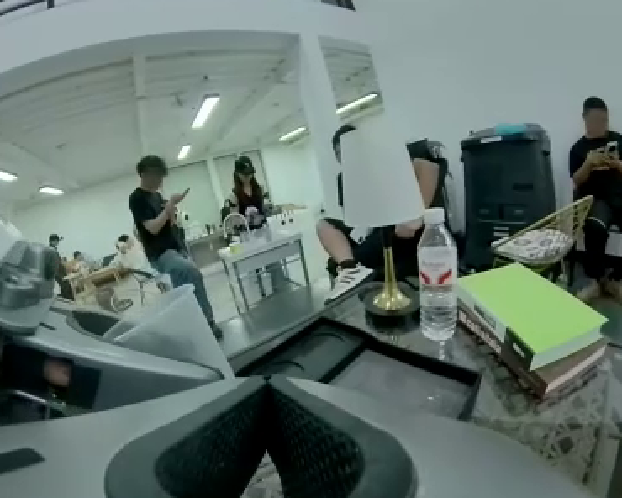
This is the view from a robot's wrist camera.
The camera's distance to the spot at pixel (52, 81) comes out to 4.5 ft.
Of the spot at pixel (448, 313) and the spot at pixel (434, 58), the one nearer the lens is the spot at pixel (448, 313).
The spot at pixel (69, 95) is at a depth of 5.5 ft.
Of the spot at pixel (439, 318) and the spot at pixel (411, 66), the lower depth value goes to the spot at pixel (439, 318).
From the viewpoint of this photo, the spot at pixel (207, 170) is 15.4 ft away.
